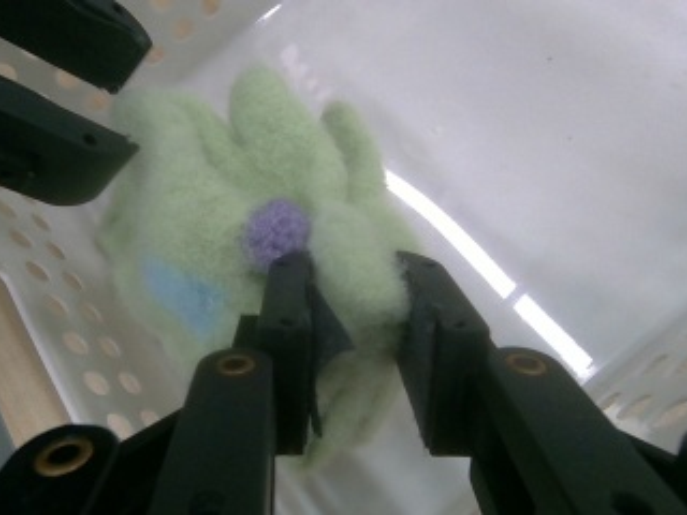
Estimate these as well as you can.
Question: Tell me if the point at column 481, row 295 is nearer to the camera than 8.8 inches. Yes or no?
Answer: Yes

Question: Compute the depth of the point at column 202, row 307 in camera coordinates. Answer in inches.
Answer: 3.6 inches

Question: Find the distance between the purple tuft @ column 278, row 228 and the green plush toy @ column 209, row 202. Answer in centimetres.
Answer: 1.5 centimetres

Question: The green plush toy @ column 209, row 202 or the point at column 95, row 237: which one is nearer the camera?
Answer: The green plush toy @ column 209, row 202

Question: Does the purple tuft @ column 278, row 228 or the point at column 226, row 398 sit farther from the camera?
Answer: The purple tuft @ column 278, row 228

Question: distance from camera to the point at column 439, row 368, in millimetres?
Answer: 73 millimetres

